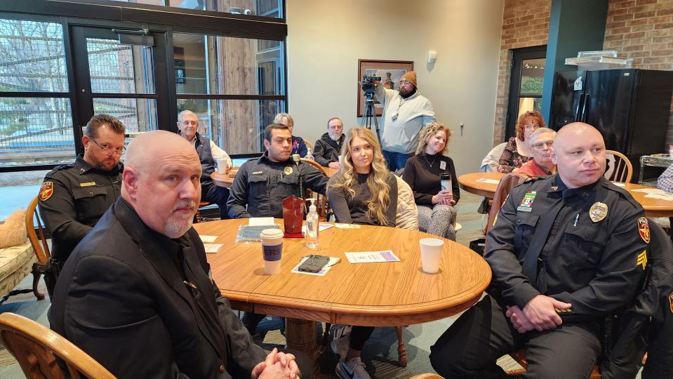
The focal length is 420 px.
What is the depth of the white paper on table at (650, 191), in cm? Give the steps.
Endpoints: (631, 191), (670, 193)
Physical size ≈ 28.9 cm
Size in the image = sqrt((670 - 631)^2 + (193 - 191)^2) = 39 px
Distance = focal length * physical size / size in the image = 420 * 28.9 / 39 = 311.2 cm
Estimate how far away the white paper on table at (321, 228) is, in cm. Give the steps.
Endpoints: (302, 231), (334, 224)
Physical size ≈ 17.5 cm
Size in the image = sqrt((334 - 302)^2 + (231 - 224)^2) = 33 px
Distance = focal length * physical size / size in the image = 420 * 17.5 / 33 = 222.7 cm
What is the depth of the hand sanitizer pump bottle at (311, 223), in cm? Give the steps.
Endpoints: (312, 203), (310, 248)
Physical size ≈ 19.9 cm
Size in the image = sqrt((312 - 310)^2 + (248 - 203)^2) = 45 px
Distance = focal length * physical size / size in the image = 420 * 19.9 / 45 = 185.7 cm
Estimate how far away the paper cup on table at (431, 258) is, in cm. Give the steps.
Endpoints: (431, 237), (431, 273)
Physical size ≈ 13.4 cm
Size in the image = 273 - 237 = 36 px
Distance = focal length * physical size / size in the image = 420 * 13.4 / 36 = 156.3 cm
